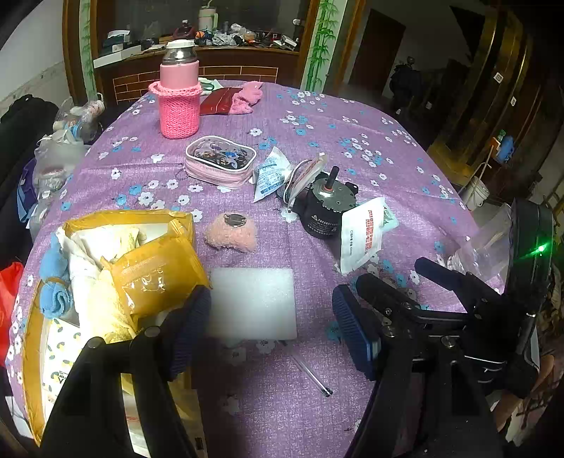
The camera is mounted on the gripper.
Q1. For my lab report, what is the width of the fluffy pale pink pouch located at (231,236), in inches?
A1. Probably around 2.1 in.

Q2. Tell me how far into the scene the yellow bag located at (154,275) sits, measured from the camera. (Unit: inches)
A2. Roughly 5.4 in.

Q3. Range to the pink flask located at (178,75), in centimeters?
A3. Close to 25.6 cm.

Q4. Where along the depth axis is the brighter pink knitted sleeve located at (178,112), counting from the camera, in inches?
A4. Estimated at 12.0 in.

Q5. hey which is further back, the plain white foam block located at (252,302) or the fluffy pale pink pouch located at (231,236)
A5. The fluffy pale pink pouch lies farther out.

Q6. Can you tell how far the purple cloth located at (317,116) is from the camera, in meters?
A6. Estimated at 0.489 m.

